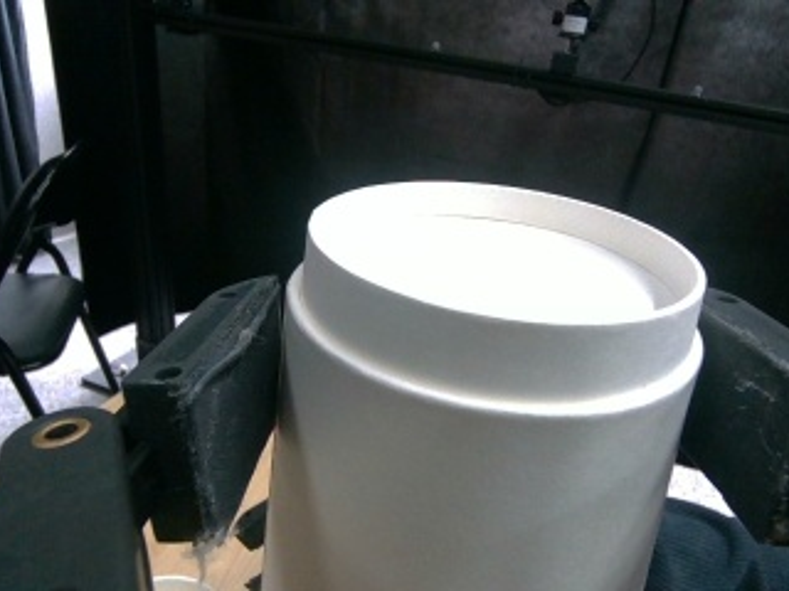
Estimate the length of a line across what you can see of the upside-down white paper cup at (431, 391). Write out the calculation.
Actual span ≈ 5.8 cm
Edge pixels: (284, 380), (684, 411)
Span in the image = √((684 − 284)² + (411 − 380)²) = 401 px
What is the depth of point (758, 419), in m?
0.078
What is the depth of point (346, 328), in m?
0.071
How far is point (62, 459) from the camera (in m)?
0.061
